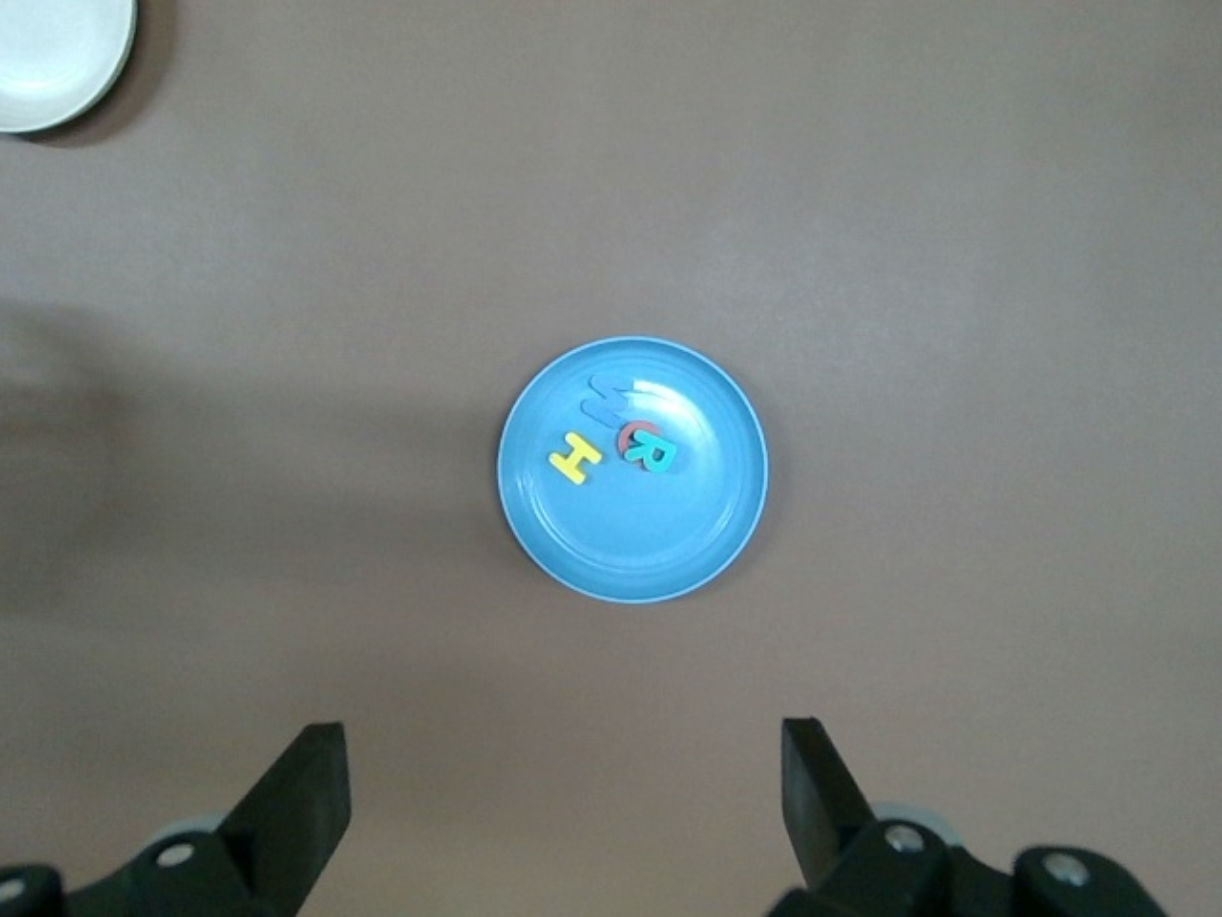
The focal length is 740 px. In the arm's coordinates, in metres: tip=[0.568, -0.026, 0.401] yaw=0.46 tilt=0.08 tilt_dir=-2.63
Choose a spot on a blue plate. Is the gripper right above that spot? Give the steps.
Blue plate: pixel (634, 453)
Going straight down, the gripper lands at: (639, 476)
Offset right in the picture ≈ -0.003 m
Offset up in the picture ≈ 0.018 m
Picture right, in the arm's axes = (cos(yaw), sin(yaw)) = (cos(0.46), sin(0.46)) = (0.896, 0.444)
Picture up, in the arm's axes = (-sin(yaw), cos(yaw)) = (-0.444, 0.896)
Move = offset right × picture right + offset up × picture up = -0.003 × (0.896, 0.444) + 0.018 × (-0.444, 0.896) = (-0.011, 0.015) m
Target = tip + move = (0.568, -0.026) + (-0.011, 0.015) = (0.557, -0.011) m
Length of the move = √((-0.011)² + 0.015²) = 0.019 m
Lined up (within 0.02 m)? 0.019 < 0.02, so yes
